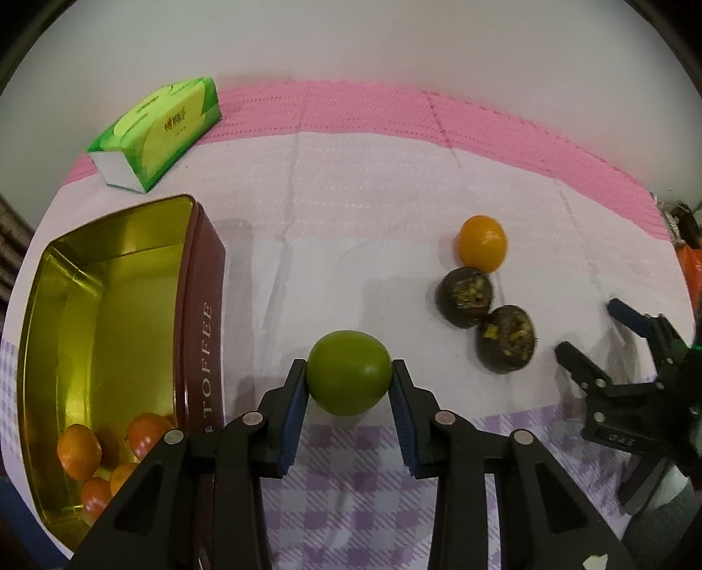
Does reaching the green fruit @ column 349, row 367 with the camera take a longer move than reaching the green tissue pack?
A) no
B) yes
A
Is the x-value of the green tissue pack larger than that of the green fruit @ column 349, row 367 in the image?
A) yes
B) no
B
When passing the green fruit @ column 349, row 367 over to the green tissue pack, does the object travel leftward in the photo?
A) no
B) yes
B
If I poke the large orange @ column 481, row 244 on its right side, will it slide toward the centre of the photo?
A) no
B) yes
B
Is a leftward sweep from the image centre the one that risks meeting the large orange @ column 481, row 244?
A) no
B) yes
A
